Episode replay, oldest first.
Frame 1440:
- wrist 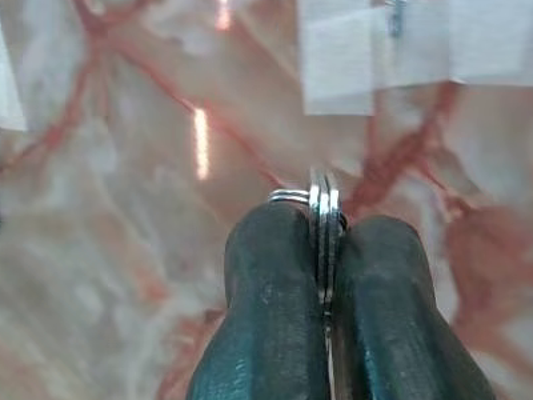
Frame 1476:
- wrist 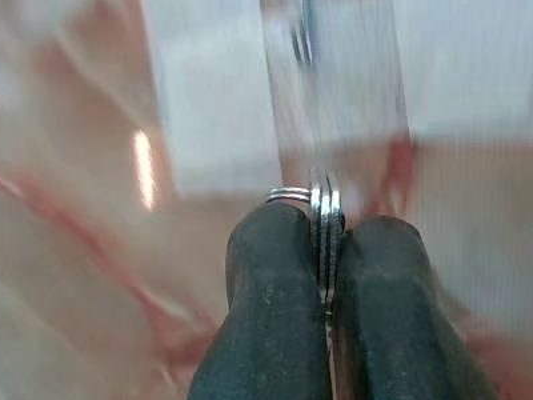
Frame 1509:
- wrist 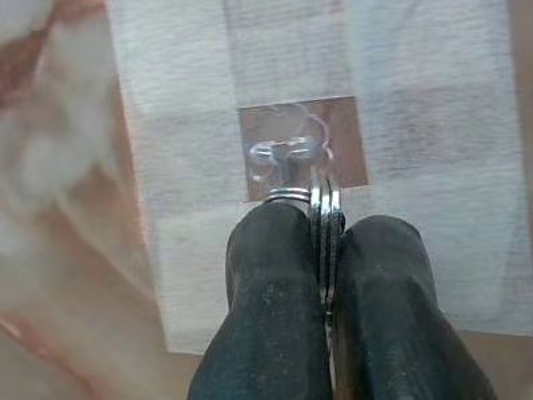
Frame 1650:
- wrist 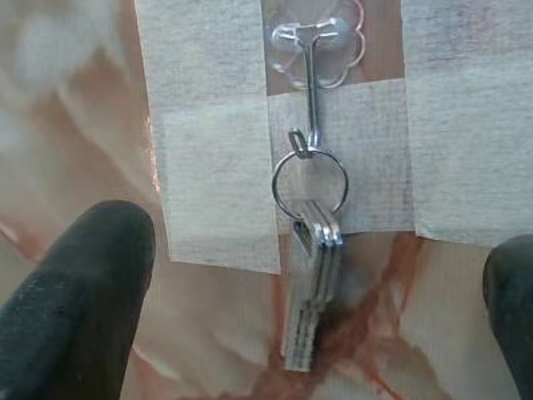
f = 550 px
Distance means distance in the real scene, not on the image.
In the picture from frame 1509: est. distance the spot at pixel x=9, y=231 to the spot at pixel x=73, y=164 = 0.038 m
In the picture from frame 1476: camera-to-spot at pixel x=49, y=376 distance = 0.207 m
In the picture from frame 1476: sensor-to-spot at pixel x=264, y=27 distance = 0.139 m
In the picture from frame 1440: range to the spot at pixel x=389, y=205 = 0.254 m
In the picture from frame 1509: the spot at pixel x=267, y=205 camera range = 0.112 m
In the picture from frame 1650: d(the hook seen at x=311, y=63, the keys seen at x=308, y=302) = 0.060 m
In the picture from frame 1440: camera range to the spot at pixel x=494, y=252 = 0.236 m
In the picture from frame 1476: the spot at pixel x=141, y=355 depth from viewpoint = 0.185 m
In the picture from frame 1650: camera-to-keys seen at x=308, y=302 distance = 0.140 m
